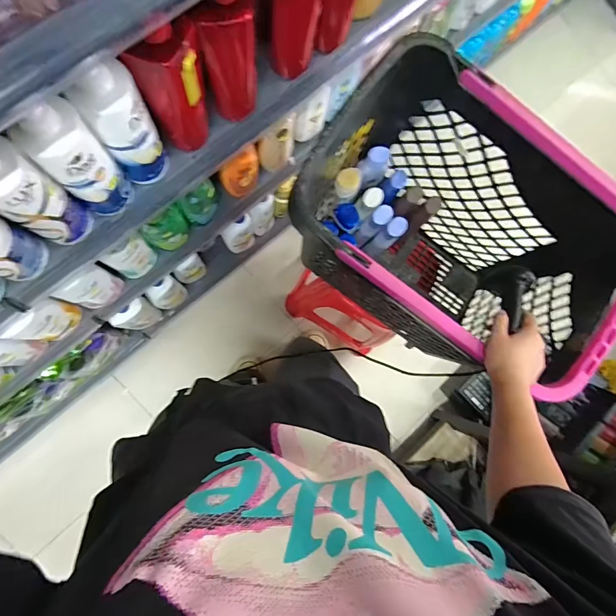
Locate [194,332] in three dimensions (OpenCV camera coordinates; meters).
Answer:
(-0.400, 0.088, 1.354)

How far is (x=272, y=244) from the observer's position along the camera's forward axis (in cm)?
129.7

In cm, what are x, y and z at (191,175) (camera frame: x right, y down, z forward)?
(-21.2, -24.0, 71.8)

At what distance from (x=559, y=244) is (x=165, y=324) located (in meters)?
1.134

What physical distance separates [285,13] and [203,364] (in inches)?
43.17

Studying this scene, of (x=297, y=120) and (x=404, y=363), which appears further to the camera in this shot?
(x=404, y=363)

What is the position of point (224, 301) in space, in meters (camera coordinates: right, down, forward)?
(-0.292, -0.021, 1.352)

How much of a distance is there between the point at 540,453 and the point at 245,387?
384mm

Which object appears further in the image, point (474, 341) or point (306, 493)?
point (474, 341)

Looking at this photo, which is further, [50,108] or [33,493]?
[33,493]

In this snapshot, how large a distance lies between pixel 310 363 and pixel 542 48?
1343 mm

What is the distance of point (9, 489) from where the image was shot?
3.917 ft

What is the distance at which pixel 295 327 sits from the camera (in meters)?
1.410

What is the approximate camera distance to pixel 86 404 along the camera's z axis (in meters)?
1.257

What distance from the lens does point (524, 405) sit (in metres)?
0.510

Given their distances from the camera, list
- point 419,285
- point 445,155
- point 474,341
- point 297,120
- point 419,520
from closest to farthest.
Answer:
point 419,520, point 474,341, point 445,155, point 297,120, point 419,285

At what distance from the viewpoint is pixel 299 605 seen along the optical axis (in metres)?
0.212

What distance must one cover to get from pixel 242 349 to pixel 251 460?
115.8cm

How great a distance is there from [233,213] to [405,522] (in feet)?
3.047

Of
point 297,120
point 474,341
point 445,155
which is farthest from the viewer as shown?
point 297,120

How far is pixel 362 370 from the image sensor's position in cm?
136.8

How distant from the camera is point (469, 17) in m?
1.053

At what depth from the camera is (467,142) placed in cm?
72.2
